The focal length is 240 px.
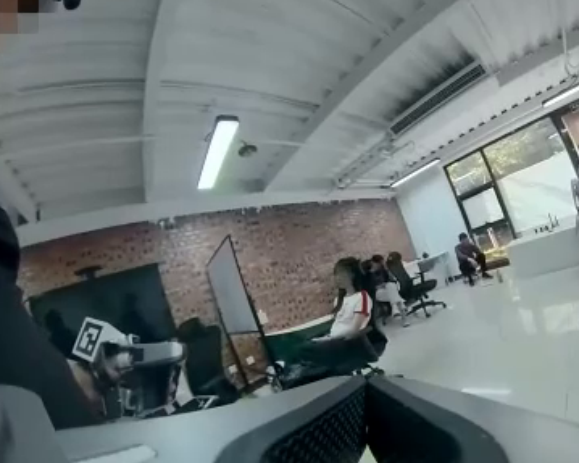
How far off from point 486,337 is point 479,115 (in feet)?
12.512

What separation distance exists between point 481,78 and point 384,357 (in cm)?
327.3

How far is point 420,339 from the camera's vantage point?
2.364 metres

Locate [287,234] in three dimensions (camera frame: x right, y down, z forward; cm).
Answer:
(-2.9, 4.9, 399.7)

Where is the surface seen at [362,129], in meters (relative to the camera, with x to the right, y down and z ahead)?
(0.968, -1.477, 3.295)

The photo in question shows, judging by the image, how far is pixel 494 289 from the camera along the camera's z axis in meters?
2.738

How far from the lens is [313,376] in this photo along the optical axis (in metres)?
1.515

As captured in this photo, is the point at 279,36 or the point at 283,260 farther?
the point at 283,260

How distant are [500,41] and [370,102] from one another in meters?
1.715

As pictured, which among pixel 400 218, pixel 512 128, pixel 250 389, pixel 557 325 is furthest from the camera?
pixel 400 218

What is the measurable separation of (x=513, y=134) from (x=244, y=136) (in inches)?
185.87

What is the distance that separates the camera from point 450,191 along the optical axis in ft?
13.734

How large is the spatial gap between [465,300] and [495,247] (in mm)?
1836

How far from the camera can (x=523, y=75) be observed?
6.221 feet

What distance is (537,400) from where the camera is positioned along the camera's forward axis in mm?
677

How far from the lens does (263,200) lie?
4.004 m

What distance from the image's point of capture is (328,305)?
12.649 ft

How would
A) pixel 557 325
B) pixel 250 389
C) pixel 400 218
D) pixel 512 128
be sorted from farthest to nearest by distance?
pixel 400 218, pixel 512 128, pixel 250 389, pixel 557 325

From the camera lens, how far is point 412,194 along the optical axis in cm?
478.2

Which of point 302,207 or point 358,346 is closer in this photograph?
point 358,346

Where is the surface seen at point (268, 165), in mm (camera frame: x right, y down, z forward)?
(-327, -970, 3696)

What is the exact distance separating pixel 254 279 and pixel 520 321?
330.4 centimetres

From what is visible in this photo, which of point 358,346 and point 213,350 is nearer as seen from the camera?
point 358,346
